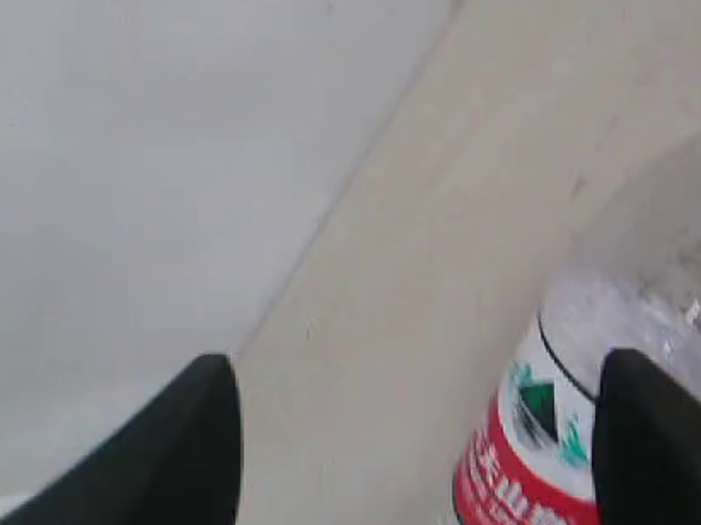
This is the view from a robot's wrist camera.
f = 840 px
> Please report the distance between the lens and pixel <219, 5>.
approx. 35 cm
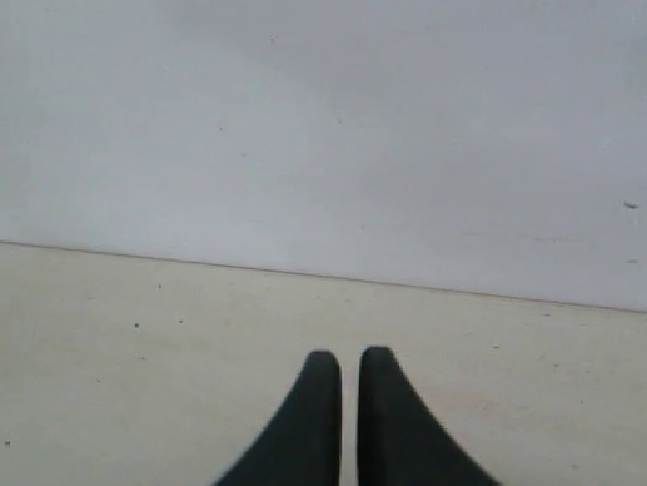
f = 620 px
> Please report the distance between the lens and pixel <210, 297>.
approx. 40 cm
